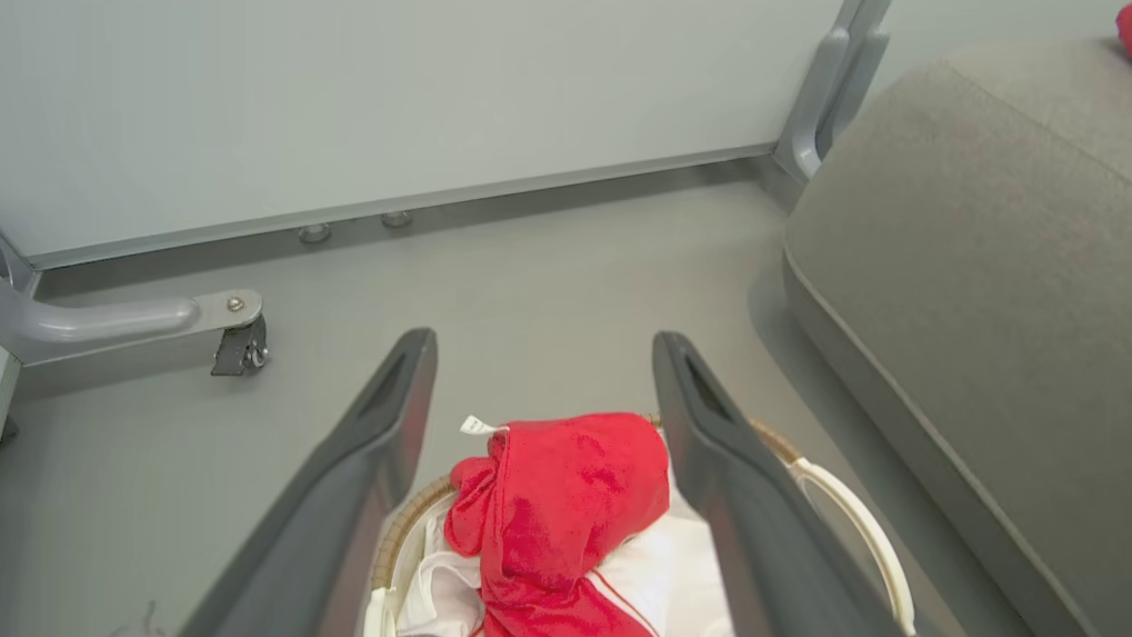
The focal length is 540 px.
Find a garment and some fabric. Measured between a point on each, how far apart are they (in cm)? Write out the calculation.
Garment: at (564, 490), depth ≈ 33.7 cm
Fabric: at (1013, 235), depth ≈ 35.7 cm
Gap in the image plane ≈ 34.9 cm
Depth gap = 35.7 - 33.7 = 2.0 cm
Distance = sqrt(gap in the image plane^2 + depth gap^2) = sqrt(34.9^2 + 2.0^2) = 35.0 cm
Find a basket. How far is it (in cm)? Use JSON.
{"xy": [401, 554], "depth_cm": 32.3}
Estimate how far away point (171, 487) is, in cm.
48.4
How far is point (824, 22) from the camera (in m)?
0.661
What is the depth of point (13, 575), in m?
0.425
